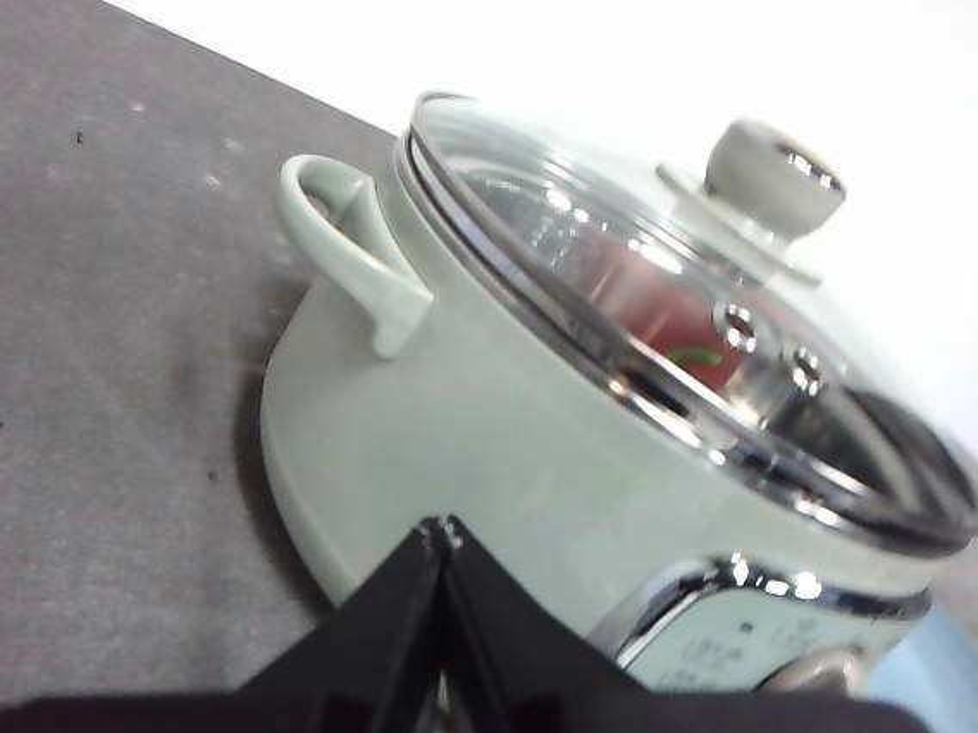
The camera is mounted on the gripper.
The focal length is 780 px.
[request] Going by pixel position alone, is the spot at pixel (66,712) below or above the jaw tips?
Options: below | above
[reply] below
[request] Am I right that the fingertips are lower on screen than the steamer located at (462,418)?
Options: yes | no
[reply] yes
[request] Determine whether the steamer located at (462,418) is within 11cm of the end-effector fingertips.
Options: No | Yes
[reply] Yes
